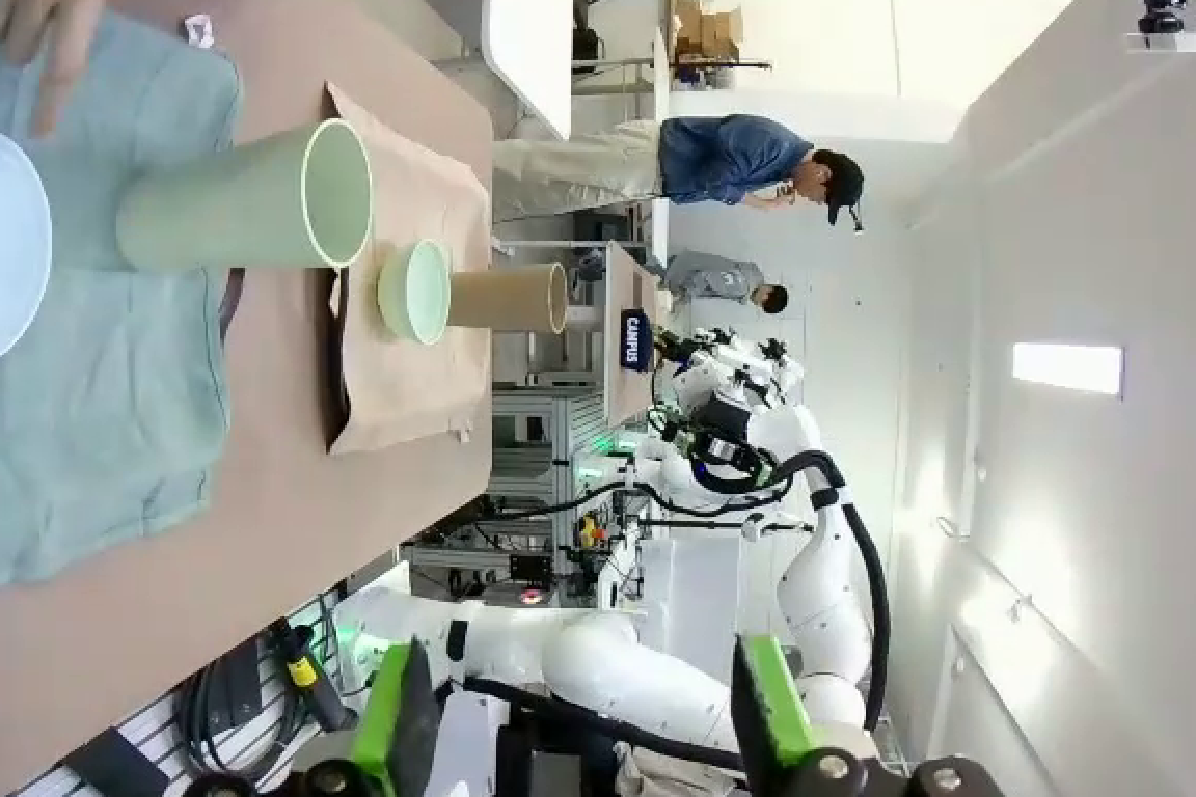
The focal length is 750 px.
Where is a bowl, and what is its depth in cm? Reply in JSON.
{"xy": [416, 272], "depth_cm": 75.0}
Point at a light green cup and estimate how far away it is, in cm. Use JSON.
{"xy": [287, 198], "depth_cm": 35.8}
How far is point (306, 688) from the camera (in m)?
0.826
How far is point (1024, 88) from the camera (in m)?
3.210
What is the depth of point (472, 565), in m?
2.601
